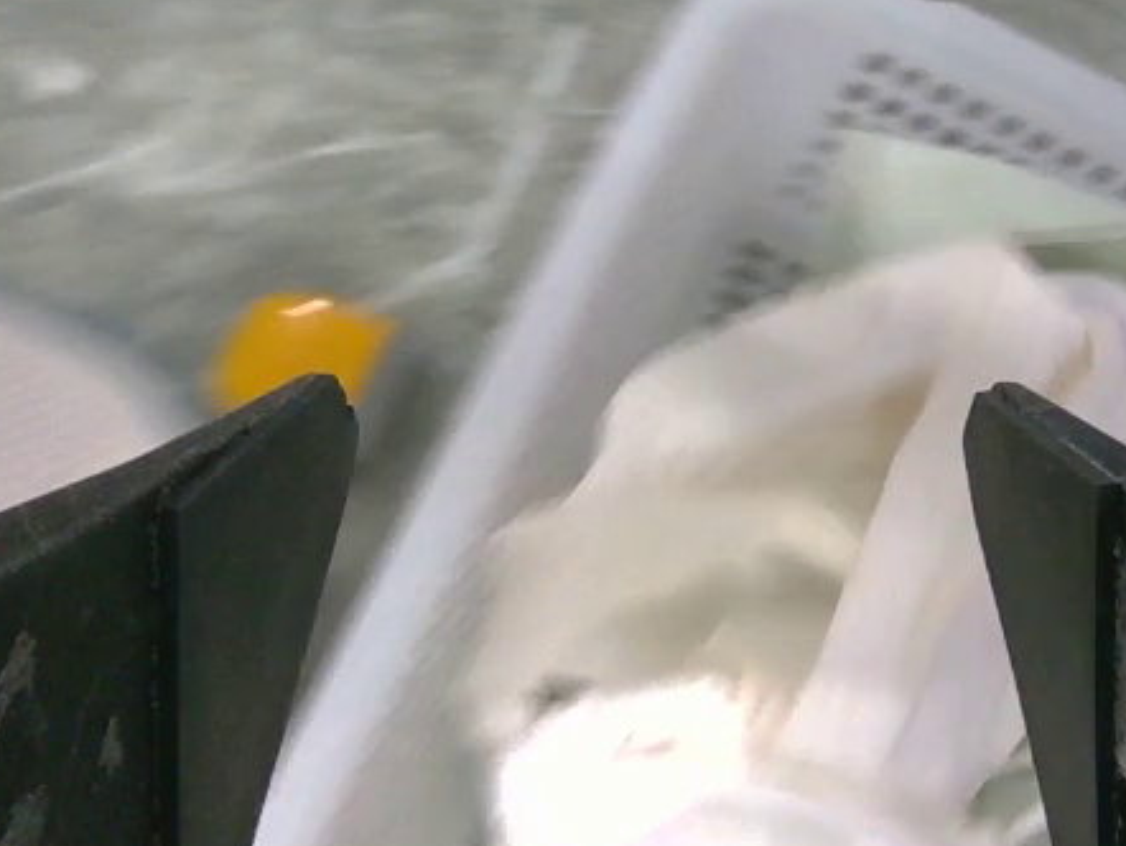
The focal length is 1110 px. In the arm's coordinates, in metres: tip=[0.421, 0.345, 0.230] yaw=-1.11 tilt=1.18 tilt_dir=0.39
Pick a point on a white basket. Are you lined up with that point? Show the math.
White basket: pixel (803, 54)
Going straight down, the gripper lands at: (579, 529)
Offset right in the picture ≈ 0.053 m
Offset up in the picture ≈ 0.121 m
Picture right, in the arm's axes = (cos(yaw), sin(yaw)) = (cos(-1.11), sin(-1.11)) = (0.445, -0.896)
Picture up, in the arm's axes = (-sin(yaw), cos(yaw)) = (0.896, 0.445)
Move = offset right × picture right + offset up × picture up = 0.053 × (0.445, -0.896) + 0.121 × (0.896, 0.445) = (0.132, 0.006) m
Target = tip + move = (0.421, 0.345) + (0.132, 0.006) = (0.553, 0.351) m
Length of the move = √(0.132² + 0.006²) = 0.132 m
Lined up (within 0.02 m)? 0.132 ≥ 0.02, so no
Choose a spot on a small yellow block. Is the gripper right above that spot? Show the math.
Small yellow block: pixel (309, 335)
Going straight down, the gripper lands at: (579, 529)
Offset right in the picture ≈ -0.083 m
Offset up in the picture ≈ 0.053 m
Picture right, in the arm's axes = (cos(yaw), sin(yaw)) = (cos(-1.11), sin(-1.11)) = (0.445, -0.896)
Picture up, in the arm's axes = (-sin(yaw), cos(yaw)) = (0.896, 0.445)
Move = offset right × picture right + offset up × picture up = -0.083 × (0.445, -0.896) + 0.053 × (0.896, 0.445) = (0.011, 0.098) m
Target = tip + move = (0.421, 0.345) + (0.011, 0.098) = (0.432, 0.443) m
Length of the move = √(0.011² + 0.098²) = 0.099 m
Lined up (within 0.02 m)? 0.099 ≥ 0.02, so no
